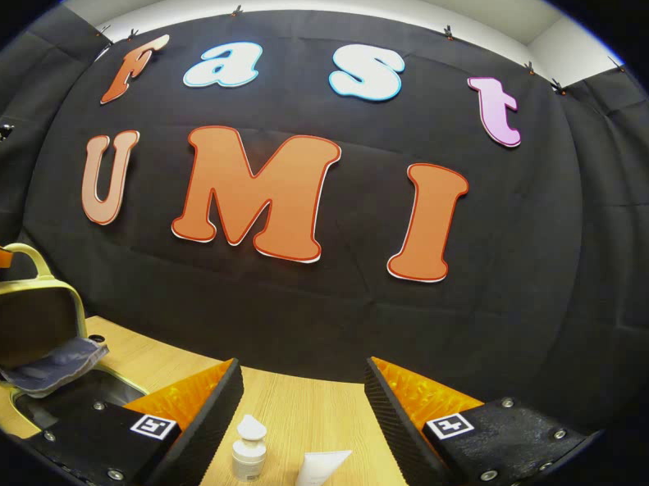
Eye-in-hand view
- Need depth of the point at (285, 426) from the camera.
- ~16 in
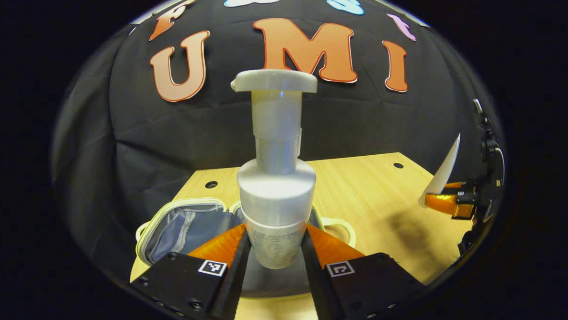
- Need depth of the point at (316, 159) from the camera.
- ~28 in
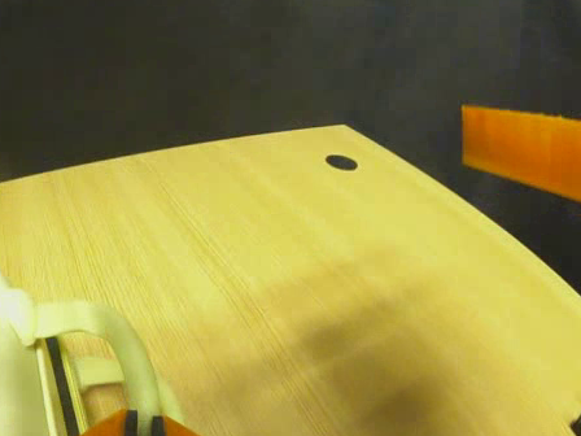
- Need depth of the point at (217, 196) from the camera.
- ~23 in
